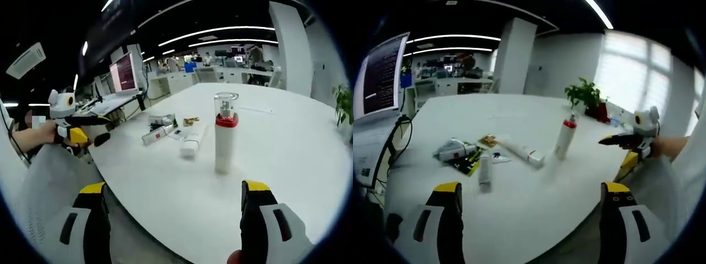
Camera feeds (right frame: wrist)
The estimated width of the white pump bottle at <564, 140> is 1.7 inches.
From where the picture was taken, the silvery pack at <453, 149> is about 10.7 inches away.
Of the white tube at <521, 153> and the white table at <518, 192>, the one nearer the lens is the white table.
